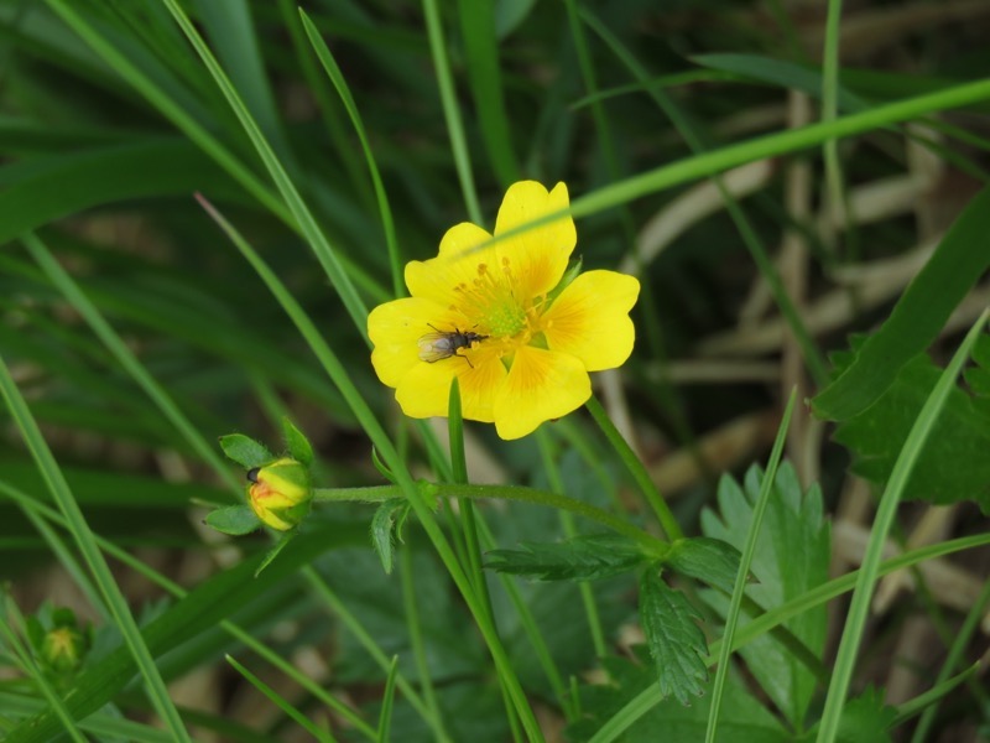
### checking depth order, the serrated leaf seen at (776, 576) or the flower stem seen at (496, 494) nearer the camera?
flower stem

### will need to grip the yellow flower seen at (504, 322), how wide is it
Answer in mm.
21

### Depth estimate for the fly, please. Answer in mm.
139

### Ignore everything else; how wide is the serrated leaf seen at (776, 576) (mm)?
11

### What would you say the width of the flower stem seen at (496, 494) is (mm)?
1

